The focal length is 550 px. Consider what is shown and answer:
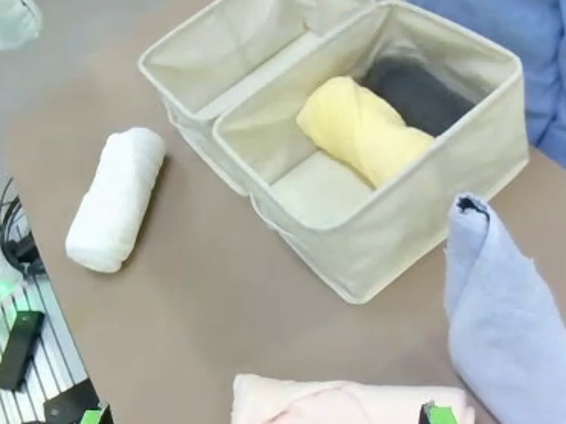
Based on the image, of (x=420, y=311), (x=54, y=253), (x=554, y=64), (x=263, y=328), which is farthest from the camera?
(x=54, y=253)

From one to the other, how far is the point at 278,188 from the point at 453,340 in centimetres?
32.6

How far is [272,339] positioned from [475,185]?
10.76 inches

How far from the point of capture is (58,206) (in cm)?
83.8

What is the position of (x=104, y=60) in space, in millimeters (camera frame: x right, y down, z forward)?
(-356, -313, 1053)

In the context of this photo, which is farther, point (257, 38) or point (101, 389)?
point (257, 38)

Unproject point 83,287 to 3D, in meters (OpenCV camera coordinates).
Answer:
(-0.275, 0.101, 0.721)

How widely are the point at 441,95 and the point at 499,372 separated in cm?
32.1

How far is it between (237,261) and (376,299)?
179mm

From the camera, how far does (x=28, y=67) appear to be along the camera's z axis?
10.144 feet

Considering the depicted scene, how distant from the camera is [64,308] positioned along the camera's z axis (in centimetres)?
71.0

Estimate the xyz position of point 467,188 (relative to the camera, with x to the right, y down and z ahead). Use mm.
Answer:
(193, -27, 559)

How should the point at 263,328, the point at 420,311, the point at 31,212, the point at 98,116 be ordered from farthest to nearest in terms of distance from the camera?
the point at 98,116 → the point at 31,212 → the point at 263,328 → the point at 420,311

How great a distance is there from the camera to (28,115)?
1.044 m

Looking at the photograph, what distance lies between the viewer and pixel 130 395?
0.600m

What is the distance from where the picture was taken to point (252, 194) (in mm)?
610

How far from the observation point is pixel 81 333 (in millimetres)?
677

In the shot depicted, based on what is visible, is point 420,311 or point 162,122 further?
point 162,122

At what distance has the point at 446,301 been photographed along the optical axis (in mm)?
449

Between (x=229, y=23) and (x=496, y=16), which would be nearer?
(x=496, y=16)

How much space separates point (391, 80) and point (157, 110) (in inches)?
16.31

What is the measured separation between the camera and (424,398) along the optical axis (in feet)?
1.438

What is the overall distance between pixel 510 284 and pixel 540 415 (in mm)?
125
